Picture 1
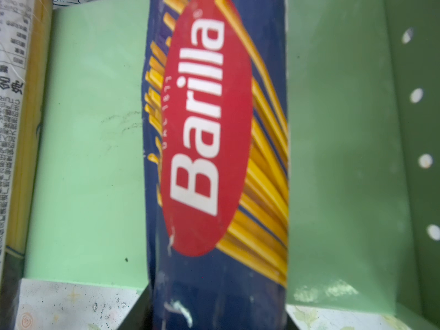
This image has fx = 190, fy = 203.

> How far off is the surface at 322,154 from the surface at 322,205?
2.6 centimeters
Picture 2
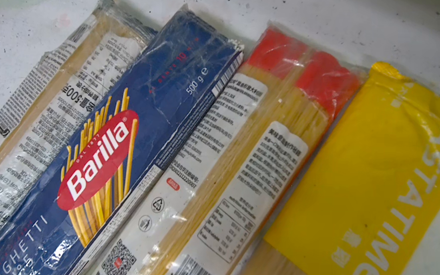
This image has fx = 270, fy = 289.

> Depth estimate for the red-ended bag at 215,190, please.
18.9 centimeters
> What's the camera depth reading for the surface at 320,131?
19.9 centimeters
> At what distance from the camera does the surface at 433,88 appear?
22.7 centimeters
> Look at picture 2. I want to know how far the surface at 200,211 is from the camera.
18.6 centimeters
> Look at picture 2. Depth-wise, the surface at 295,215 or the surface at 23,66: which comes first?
the surface at 295,215
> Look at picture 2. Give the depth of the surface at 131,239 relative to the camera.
18.7 centimeters
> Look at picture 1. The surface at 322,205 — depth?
10.3 centimeters
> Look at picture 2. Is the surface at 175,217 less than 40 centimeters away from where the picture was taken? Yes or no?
yes
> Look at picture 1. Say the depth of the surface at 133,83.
12.8 centimeters
